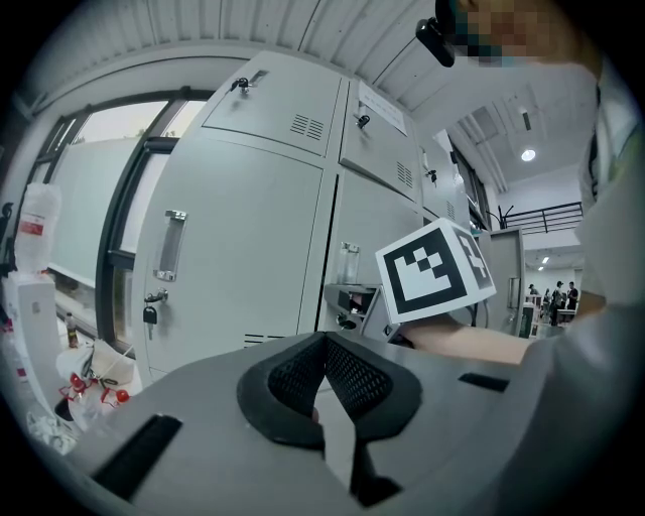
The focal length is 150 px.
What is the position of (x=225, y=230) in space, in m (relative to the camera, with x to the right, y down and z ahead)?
(-0.152, -0.041, 0.209)

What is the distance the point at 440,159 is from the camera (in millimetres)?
509

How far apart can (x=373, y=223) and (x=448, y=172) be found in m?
0.603

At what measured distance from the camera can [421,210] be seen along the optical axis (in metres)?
0.397

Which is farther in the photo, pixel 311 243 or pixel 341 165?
pixel 341 165

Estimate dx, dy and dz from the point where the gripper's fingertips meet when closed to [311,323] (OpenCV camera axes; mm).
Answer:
(-29, 62, 143)

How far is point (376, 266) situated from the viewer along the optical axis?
1.004 feet

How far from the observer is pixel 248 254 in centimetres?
22.1

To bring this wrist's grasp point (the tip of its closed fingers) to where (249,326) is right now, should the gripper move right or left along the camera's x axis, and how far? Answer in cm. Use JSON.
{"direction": "left", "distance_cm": 12.4}

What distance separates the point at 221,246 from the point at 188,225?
0.064 meters

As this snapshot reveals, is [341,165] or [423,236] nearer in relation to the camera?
[423,236]

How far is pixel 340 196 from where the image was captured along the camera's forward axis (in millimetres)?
289

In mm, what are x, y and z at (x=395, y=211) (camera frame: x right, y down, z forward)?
(177, -114, 347)

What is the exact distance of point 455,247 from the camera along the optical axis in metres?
0.084

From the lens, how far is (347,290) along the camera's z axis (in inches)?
6.92

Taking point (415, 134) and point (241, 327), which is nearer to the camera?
point (241, 327)

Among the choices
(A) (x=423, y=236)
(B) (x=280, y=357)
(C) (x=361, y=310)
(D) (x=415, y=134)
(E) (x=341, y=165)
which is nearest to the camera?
(B) (x=280, y=357)

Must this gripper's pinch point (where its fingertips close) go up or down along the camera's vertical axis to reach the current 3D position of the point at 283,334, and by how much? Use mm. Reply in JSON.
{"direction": "down", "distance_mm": 75}

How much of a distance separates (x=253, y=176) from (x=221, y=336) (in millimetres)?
265

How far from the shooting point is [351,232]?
28.9cm

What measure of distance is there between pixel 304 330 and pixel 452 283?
23.0 centimetres

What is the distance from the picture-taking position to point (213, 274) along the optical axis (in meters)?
0.198

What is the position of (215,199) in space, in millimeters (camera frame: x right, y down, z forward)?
(-173, -93, 204)

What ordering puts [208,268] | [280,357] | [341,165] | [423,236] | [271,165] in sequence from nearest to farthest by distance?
[280,357] < [423,236] < [208,268] < [271,165] < [341,165]

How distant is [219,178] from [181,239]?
114 mm

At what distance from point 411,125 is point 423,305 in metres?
0.726

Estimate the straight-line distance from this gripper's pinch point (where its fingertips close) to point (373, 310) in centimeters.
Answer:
3.9
